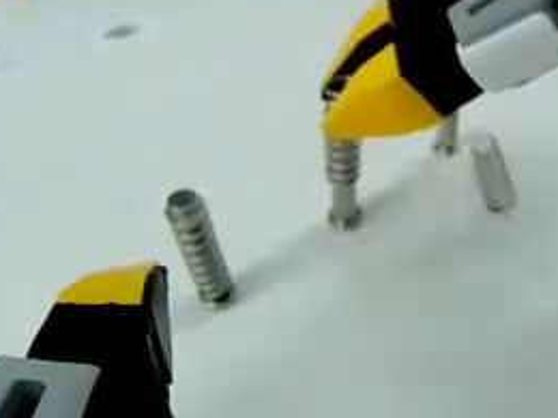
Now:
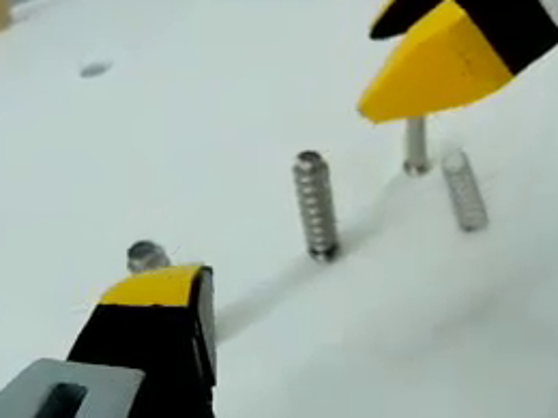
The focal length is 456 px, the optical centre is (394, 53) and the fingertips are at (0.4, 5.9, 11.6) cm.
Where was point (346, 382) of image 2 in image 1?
[362, 349]
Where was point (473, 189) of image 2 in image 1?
[501, 172]
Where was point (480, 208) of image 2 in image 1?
[508, 190]
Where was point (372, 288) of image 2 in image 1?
[393, 259]
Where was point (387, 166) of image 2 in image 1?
[414, 144]
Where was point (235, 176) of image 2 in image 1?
[259, 143]
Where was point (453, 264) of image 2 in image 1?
[477, 242]
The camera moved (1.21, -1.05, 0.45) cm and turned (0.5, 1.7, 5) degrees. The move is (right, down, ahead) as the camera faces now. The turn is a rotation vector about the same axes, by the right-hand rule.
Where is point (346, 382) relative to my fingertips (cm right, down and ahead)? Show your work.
In image 1: (362, 349)
Lens distortion: too large to triangulate
Depth by eye ≈ 14.0 cm
Right of the camera ≈ -1.8 cm
Down from the camera ≈ 12.5 cm
From the fingertips = (right, down, depth) - fingertips = (-1.8, 12.5, 14.0) - (0.4, 5.9, 11.6) = (-2.2, 6.6, 2.4) cm
Would closing now pinch that exact spot? no
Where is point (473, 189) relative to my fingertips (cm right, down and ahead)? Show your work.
In image 1: (501, 172)
Lens distortion: too large to triangulate
Depth by eye ≈ 23.2 cm
Right of the camera ≈ 4.2 cm
Down from the camera ≈ 7.2 cm
From the fingertips = (right, down, depth) - fingertips = (4.2, 7.2, 23.2) - (0.4, 5.9, 11.6) = (3.8, 1.3, 11.6) cm
Would closing now pinch that exact spot? no
